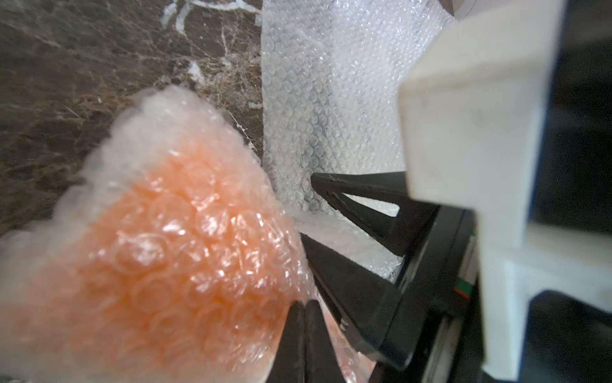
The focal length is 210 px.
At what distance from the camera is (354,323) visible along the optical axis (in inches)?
3.09

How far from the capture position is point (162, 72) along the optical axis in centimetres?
13.8

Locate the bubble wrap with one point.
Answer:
(149, 166)

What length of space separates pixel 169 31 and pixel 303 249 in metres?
0.158

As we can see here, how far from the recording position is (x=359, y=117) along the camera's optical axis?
23.5cm

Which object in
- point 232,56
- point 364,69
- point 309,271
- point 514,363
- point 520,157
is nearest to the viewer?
point 520,157

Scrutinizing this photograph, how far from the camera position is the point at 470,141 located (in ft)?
0.109

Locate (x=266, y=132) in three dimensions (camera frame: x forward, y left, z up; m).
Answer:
(0.176, 0.030, 0.045)

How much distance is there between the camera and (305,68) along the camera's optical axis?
199mm

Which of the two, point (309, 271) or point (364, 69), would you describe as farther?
point (364, 69)

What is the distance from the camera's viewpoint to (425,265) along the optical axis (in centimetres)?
8.5

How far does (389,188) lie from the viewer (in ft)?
0.380

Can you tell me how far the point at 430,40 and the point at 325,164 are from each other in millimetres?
282

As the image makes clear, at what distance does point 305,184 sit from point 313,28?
0.142 metres

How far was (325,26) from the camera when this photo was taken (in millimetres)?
215

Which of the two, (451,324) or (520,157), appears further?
(451,324)

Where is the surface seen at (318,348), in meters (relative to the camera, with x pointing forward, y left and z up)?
(0.068, -0.005, -0.047)

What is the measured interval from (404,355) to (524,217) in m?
0.059
